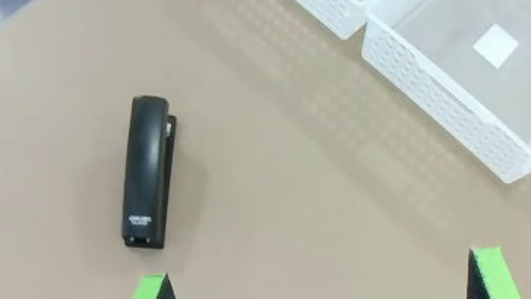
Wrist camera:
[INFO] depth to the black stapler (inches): 15.8
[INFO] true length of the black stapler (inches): 4.7
